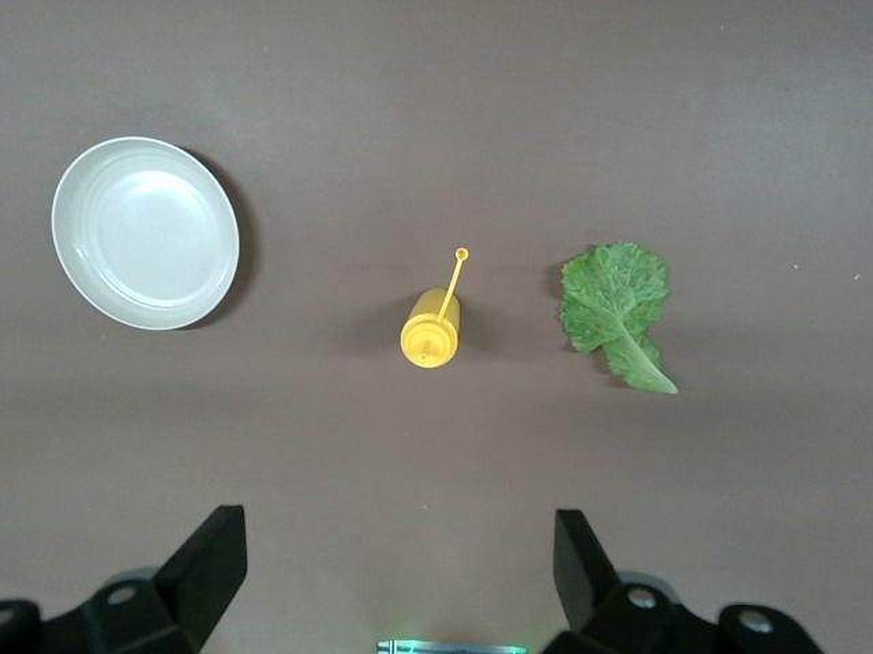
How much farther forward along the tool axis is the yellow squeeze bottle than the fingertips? 0.266m
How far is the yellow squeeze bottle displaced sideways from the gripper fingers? right: 0.004m
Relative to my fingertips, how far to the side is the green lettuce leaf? right: 0.196m
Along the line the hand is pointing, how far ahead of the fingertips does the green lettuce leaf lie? 0.384m
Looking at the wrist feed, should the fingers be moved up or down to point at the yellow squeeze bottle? up
